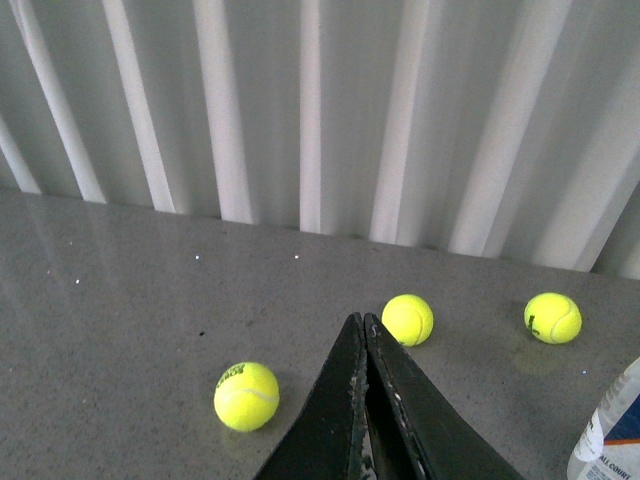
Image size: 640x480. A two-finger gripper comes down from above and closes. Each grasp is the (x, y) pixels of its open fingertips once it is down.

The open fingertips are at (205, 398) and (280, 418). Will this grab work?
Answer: Yes

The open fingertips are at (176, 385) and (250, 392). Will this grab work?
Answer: No

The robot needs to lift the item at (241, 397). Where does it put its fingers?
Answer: [[205, 404], [288, 392]]

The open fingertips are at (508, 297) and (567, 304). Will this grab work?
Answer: No

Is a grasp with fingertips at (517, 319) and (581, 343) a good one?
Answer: No

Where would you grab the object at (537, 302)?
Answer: [[516, 311], [588, 333]]

